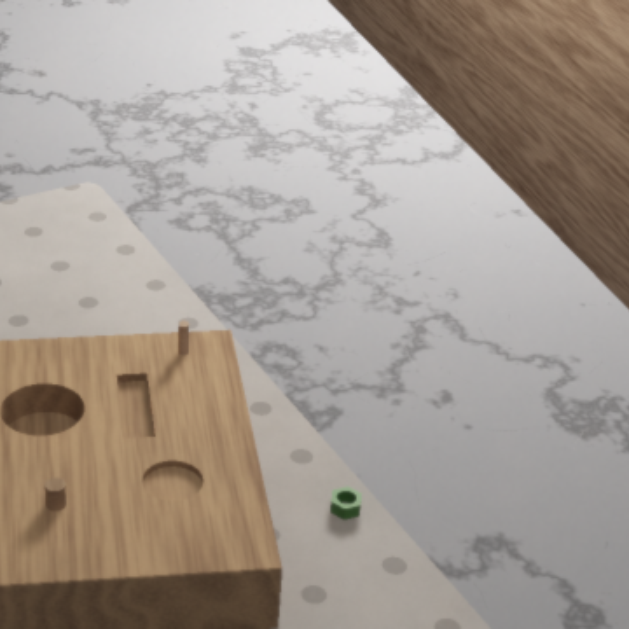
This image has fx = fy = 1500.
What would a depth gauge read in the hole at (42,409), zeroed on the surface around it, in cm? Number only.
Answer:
1.6
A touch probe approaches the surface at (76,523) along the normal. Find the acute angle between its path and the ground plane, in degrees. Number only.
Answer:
90
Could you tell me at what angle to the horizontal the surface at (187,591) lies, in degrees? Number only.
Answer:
90
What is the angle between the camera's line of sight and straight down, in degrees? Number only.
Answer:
56
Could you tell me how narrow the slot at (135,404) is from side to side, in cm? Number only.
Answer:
1.4
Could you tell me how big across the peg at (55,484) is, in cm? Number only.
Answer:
0.8
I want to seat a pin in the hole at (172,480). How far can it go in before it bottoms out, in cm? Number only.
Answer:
0.3
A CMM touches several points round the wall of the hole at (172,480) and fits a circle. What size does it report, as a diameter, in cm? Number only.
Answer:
2.5
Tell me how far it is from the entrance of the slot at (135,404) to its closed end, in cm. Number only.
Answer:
0.4
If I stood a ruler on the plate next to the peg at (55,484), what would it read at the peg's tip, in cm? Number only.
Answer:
1.1
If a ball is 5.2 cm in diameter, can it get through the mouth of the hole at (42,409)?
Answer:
no
